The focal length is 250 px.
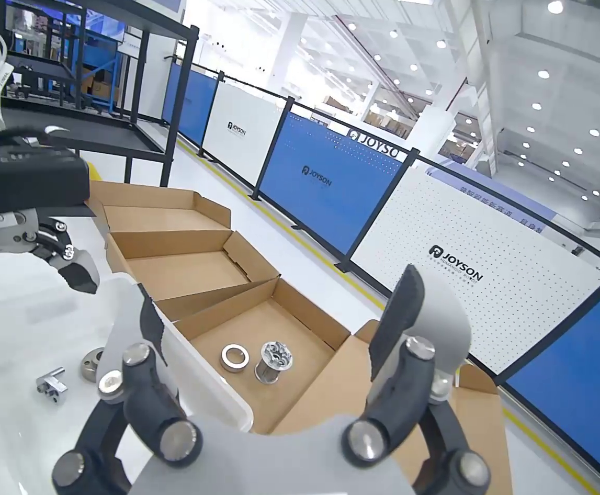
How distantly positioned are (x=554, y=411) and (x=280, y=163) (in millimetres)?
2622

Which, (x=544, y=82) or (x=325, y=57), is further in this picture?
(x=325, y=57)

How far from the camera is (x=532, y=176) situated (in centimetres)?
606.4

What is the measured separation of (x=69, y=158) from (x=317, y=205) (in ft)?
6.967

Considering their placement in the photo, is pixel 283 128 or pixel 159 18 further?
pixel 283 128

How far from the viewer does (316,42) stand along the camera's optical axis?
18.682 feet

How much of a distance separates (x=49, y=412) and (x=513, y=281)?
6.300ft

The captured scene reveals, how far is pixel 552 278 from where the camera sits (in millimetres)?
1348

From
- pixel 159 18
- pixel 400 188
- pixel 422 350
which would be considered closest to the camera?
pixel 422 350

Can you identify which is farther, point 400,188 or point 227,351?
point 400,188

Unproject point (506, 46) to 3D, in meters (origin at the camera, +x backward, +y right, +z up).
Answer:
(-3.874, 3.296, 3.200)

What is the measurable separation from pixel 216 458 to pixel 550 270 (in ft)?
6.216

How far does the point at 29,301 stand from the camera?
27.4 cm

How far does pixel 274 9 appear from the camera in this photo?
15.638 feet

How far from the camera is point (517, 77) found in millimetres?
4295

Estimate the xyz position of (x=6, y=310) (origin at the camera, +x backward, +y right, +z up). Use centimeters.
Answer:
(-25.9, -35.0, -7.5)

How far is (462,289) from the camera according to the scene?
1.597m

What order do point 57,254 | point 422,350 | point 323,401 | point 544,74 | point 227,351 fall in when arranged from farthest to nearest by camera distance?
1. point 544,74
2. point 227,351
3. point 323,401
4. point 57,254
5. point 422,350

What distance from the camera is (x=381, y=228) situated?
75.50 inches

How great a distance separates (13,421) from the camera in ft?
0.741

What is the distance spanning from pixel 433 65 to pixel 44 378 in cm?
654.5

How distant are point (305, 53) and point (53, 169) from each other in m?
7.231

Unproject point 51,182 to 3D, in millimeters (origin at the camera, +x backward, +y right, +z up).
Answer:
(-155, -167, 44)
